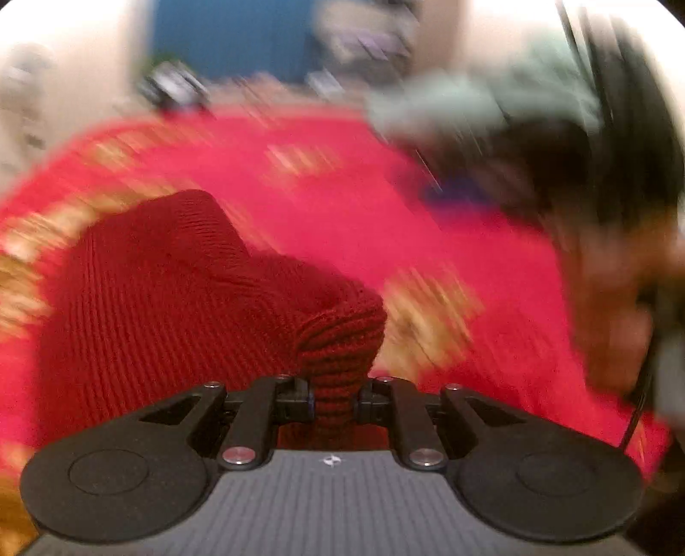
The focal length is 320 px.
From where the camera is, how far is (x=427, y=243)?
0.497 meters

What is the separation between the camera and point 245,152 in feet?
2.484

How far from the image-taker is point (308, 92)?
6.383 ft

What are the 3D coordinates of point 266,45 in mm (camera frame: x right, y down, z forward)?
(-573, -2064, 2180)

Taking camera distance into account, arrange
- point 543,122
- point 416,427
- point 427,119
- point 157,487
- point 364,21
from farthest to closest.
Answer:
point 364,21 > point 427,119 > point 543,122 > point 416,427 > point 157,487

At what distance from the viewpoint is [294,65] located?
93.20 inches

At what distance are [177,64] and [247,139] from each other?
4.923ft

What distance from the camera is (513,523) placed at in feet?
0.120

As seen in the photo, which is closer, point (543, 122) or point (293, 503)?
point (293, 503)

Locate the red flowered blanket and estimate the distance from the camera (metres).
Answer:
(343,205), 0.562 metres

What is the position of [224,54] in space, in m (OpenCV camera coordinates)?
(-0.928, -1.978, 2.125)

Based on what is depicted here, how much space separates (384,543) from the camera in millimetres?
38

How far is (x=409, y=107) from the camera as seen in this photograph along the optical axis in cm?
94.4

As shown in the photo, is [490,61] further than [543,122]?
Yes

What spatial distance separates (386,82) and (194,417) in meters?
2.663

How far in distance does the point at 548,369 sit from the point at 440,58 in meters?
2.540

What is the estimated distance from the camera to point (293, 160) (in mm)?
736

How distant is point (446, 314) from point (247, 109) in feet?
4.506
